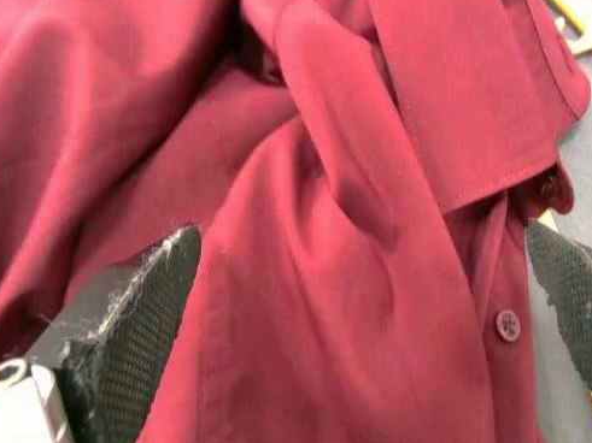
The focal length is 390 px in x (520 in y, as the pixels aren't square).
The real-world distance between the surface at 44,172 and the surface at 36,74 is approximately 2.9 cm.
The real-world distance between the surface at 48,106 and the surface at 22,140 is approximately 1.4 cm.
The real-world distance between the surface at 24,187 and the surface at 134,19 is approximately 7.0 cm.
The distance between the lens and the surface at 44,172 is 16.9 cm.
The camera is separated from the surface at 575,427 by 15.9 cm.
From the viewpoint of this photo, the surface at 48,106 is 16.7 cm away.
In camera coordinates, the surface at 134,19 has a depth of 17.9 cm.
